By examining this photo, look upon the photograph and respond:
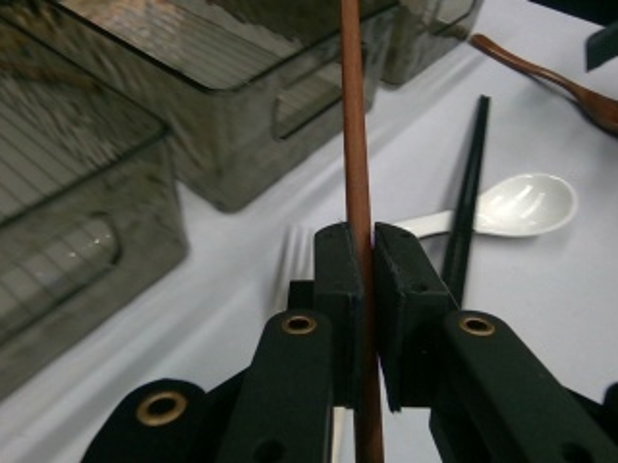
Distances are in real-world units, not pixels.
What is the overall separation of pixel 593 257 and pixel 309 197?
17.0cm

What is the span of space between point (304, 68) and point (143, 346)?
14.9 cm

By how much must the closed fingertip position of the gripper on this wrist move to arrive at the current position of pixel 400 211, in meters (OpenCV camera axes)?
(0.041, -0.019, 0.134)

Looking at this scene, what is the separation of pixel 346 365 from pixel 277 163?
0.17m

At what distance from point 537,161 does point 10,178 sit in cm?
33.0

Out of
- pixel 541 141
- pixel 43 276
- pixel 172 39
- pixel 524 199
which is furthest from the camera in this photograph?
pixel 172 39

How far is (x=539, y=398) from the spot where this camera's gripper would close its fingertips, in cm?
6.3

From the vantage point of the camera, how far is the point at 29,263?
13.7 centimetres

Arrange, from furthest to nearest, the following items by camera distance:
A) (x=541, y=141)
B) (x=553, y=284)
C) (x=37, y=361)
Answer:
1. (x=541, y=141)
2. (x=553, y=284)
3. (x=37, y=361)

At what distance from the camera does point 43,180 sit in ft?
0.77

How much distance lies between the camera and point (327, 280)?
0.264ft

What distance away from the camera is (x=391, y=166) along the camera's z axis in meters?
0.27

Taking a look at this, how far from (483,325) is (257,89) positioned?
15.0 cm

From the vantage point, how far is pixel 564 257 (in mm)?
235

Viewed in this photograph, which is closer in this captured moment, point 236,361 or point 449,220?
point 236,361

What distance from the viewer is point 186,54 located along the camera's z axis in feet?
1.08

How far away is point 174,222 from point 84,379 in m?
0.07

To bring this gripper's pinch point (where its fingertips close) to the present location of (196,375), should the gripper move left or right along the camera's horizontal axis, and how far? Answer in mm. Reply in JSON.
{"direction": "left", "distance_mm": 61}

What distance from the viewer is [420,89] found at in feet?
1.08

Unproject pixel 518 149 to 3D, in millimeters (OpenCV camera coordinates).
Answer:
(151, -59, 295)

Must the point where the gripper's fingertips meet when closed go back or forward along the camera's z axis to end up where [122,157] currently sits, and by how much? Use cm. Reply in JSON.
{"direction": "forward", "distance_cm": 3.3}

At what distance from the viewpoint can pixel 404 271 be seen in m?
0.08

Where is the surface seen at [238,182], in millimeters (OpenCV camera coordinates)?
(-36, -25, 217)

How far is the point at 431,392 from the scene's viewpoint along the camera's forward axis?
78 millimetres

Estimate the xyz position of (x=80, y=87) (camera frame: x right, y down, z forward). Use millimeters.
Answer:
(-100, -63, 187)

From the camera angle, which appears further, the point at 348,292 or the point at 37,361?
the point at 37,361

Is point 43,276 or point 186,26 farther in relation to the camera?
point 186,26
